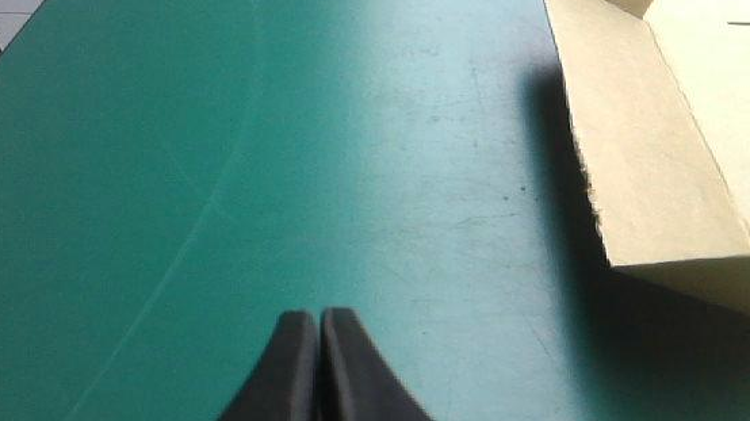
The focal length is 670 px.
If we only count the gripper's forward direction, how far is the box @ column 649, row 136 from the fingertips in metres? 0.248
Left or right of the gripper: the box @ column 649, row 136? right
